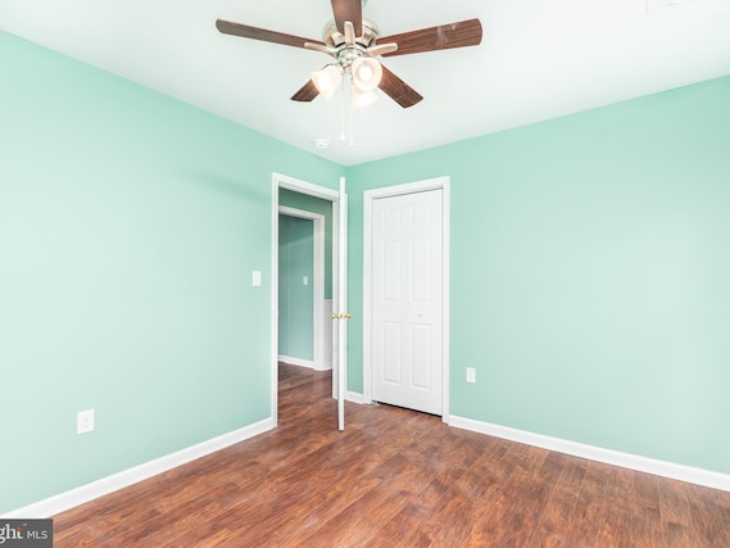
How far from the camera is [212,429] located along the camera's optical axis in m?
2.65

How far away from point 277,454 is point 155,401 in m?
0.87

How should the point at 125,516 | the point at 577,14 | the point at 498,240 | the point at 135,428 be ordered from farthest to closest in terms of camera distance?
the point at 498,240
the point at 135,428
the point at 125,516
the point at 577,14

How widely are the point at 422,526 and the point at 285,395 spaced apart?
2.31m

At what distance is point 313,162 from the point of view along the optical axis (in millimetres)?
3469

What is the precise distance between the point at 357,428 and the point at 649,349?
216cm

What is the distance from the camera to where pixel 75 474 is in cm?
201

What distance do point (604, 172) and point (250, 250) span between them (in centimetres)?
259

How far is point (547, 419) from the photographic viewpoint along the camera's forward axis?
2.66 m

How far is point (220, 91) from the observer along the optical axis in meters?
2.36

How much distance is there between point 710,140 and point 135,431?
383 centimetres

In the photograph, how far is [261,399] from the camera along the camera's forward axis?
2973mm

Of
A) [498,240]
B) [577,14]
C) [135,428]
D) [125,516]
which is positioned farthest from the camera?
[498,240]

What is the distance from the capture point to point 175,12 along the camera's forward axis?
1672 mm

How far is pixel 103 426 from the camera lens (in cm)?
212

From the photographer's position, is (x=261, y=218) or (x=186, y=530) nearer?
(x=186, y=530)

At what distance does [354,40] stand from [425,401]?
9.36ft

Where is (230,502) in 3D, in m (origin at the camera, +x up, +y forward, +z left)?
(-1.25, 2.04, 0.73)

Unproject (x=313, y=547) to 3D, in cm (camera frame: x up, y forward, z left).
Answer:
(-124, 168, 23)

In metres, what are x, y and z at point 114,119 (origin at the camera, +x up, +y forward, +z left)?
(0.89, 2.18, 1.45)

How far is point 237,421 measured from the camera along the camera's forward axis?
2.81m

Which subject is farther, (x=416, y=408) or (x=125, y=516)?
(x=416, y=408)
